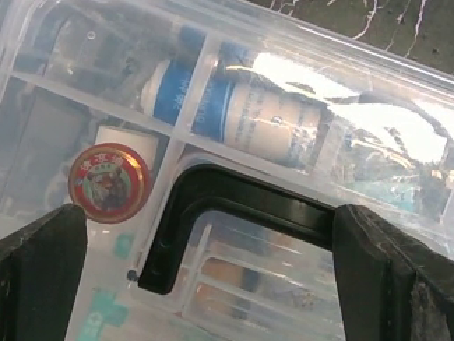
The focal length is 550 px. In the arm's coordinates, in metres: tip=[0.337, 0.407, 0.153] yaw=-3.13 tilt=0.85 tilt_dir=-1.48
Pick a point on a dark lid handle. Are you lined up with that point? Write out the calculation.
Dark lid handle: pixel (238, 199)
Spot straight below the gripper: (210, 213)
Error right in the image ≈ 0.007 m
Error up in the image ≈ 0.004 m
Image right, in the arm's axes = (cos(yaw), sin(yaw)) = (cos(-3.13), sin(-3.13)) = (-1.000, -0.012)
Image up, in the arm's axes = (-sin(yaw), cos(yaw)) = (0.012, -1.000)
Move = error right × image right + error up × image up = 0.007 × (-1.000, -0.012) + 0.004 × (0.012, -1.000) = (-0.007, -0.004) m
Target = tip + move = (0.337, 0.407) + (-0.007, -0.004) = (0.330, 0.403) m
Length of the move = √((-0.007)² + (-0.004)²) = 0.008 m
Lined up (within 0.02 m)? 0.008 < 0.02, so yes
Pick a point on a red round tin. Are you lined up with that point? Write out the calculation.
Red round tin: pixel (109, 182)
Spot straight below the gripper: (210, 213)
Error right in the image ≈ -0.035 m
Error up in the image ≈ 0.006 m
Image right, in the arm's axes = (cos(yaw), sin(yaw)) = (cos(-3.13), sin(-3.13)) = (-1.000, -0.012)
Image up, in the arm's axes = (-sin(yaw), cos(yaw)) = (0.012, -1.000)
Move = error right × image right + error up × image up = -0.035 × (-1.000, -0.012) + 0.006 × (0.012, -1.000) = (0.035, -0.006) m
Target = tip + move = (0.337, 0.407) + (0.035, -0.006) = (0.372, 0.401) m
Length of the move = √(0.035² + (-0.006)²) = 0.036 m
Lined up (within 0.02 m)? 0.036 ≥ 0.02, so no
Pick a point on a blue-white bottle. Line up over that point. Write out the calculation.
Blue-white bottle: pixel (238, 108)
Spot straight below the gripper: (210, 213)
Error right in the image ≈ 0.007 m
Error up in the image ≈ 0.029 m
Image right, in the arm's axes = (cos(yaw), sin(yaw)) = (cos(-3.13), sin(-3.13)) = (-1.000, -0.012)
Image up, in the arm's axes = (-sin(yaw), cos(yaw)) = (0.012, -1.000)
Move = error right × image right + error up × image up = 0.007 × (-1.000, -0.012) + 0.029 × (0.012, -1.000) = (-0.007, -0.029) m
Target = tip + move = (0.337, 0.407) + (-0.007, -0.029) = (0.330, 0.378) m
Length of the move = √((-0.007)² + (-0.029)²) = 0.030 m
Already lined up (within 0.02 m)? 0.030 ≥ 0.02, so no
